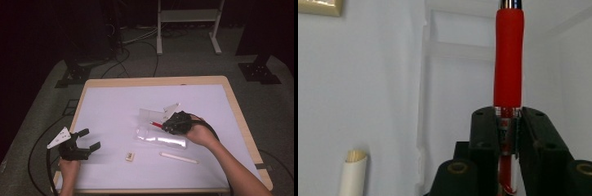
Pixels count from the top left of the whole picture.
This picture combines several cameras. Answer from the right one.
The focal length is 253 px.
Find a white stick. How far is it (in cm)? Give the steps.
Position in the image: (354, 184)
Endpoints: (340, 184), (362, 188)
Size in the image = √((362 − 340)² + (188 − 184)²) = 22 px
Physical size ≈ 1.3 cm
Distance = focal length × physical size ÷ size in the image = 253 × 1.3 ÷ 22 = 15.0 cm
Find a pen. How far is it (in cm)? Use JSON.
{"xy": [509, 64], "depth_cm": 9.2}
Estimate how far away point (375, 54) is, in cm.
18.4
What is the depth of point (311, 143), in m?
0.159
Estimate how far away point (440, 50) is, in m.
0.198
